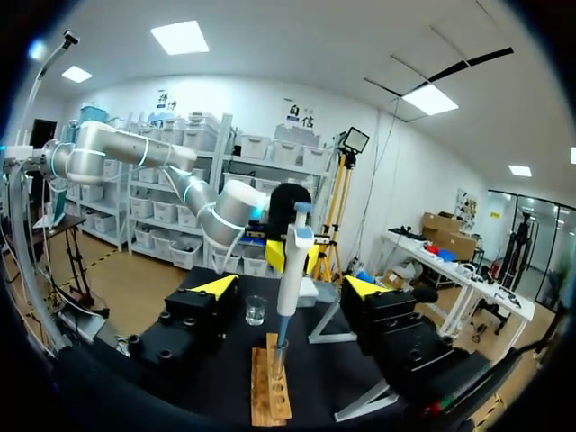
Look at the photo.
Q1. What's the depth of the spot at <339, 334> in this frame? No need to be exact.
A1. 0.5 m

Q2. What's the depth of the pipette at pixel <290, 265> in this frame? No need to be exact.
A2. 0.2 m

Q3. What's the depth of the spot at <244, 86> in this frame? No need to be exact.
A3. 2.1 m

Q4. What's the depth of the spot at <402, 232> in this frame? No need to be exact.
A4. 2.2 m

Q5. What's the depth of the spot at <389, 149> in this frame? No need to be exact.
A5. 2.6 m

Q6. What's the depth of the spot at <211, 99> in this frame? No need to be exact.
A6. 2.1 m

